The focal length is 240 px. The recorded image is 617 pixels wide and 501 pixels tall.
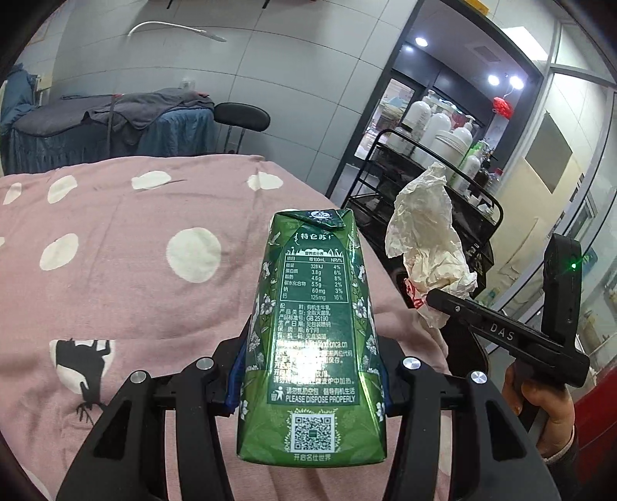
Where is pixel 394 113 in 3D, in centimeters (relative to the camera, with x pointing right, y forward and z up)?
(148.7, 338.0, 254.6)

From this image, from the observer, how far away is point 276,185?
1.233 feet

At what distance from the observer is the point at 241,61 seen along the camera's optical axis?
907 millimetres

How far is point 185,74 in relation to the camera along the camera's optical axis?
36.46 inches

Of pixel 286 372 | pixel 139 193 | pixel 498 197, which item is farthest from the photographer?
pixel 498 197

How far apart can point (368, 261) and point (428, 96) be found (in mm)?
733

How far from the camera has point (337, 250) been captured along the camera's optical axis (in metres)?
0.104

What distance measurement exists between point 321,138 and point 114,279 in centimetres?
123.8

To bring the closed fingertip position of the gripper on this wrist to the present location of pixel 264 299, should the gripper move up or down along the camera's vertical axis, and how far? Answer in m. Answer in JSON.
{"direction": "up", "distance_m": 0.019}

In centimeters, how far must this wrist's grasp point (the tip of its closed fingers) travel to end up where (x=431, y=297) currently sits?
12.8

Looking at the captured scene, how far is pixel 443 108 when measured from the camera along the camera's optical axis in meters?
0.611

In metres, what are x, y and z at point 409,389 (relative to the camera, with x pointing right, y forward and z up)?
(0.035, 0.069, -0.046)

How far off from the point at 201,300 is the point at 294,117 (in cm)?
119.7

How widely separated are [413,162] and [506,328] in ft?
2.192

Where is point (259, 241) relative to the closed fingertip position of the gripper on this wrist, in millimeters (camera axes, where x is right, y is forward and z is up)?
(-64, 171, 57)

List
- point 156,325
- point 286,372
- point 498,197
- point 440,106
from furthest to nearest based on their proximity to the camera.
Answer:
1. point 498,197
2. point 440,106
3. point 156,325
4. point 286,372

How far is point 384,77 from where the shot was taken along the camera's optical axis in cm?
92.3

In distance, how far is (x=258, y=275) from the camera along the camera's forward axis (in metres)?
0.286

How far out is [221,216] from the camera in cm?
29.6

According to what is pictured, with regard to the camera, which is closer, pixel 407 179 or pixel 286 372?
pixel 286 372

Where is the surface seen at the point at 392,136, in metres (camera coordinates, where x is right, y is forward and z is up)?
(0.276, 0.679, 0.408)

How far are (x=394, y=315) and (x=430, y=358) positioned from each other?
68 millimetres

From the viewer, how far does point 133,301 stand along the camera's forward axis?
0.574 ft

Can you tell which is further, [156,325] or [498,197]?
[498,197]

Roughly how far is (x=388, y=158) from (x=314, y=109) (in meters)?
0.643

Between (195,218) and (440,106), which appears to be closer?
(195,218)

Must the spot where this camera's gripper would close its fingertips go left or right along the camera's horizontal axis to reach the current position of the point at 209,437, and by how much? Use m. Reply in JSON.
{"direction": "left", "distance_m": 0.027}
